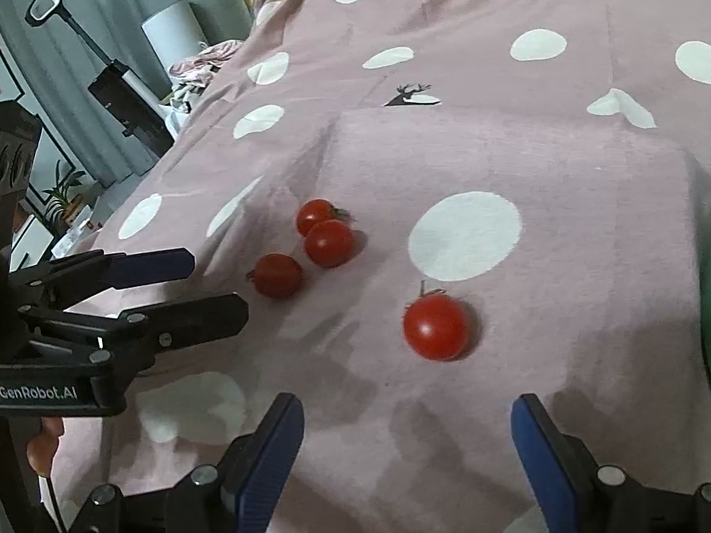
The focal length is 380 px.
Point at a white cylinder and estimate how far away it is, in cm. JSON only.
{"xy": [175, 36], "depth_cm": 73.3}
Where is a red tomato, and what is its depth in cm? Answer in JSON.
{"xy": [329, 244], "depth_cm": 21.8}
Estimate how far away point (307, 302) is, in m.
0.219
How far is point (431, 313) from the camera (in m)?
0.165
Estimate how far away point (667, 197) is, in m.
0.163
